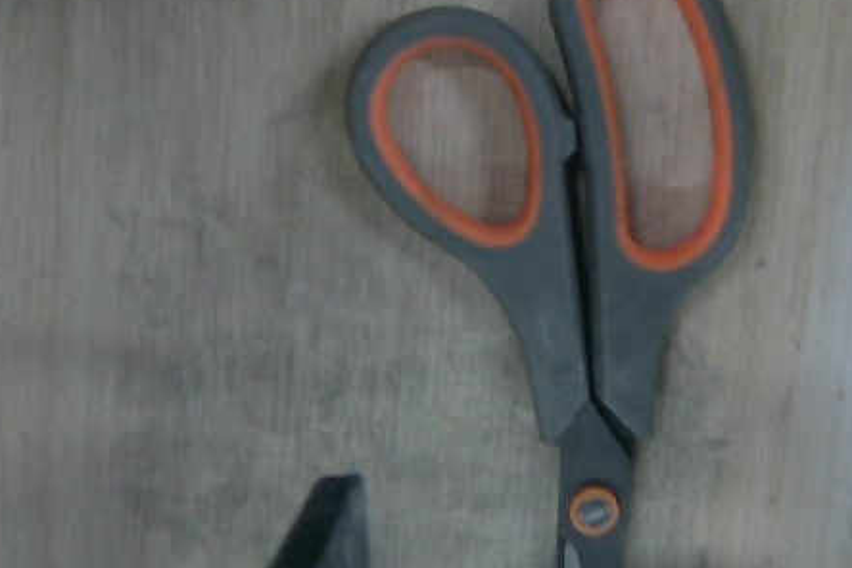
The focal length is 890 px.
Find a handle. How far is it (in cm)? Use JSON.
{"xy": [638, 281], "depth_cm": 17.9}
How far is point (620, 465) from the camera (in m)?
0.188
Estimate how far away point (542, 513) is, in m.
0.195
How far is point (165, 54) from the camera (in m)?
0.172
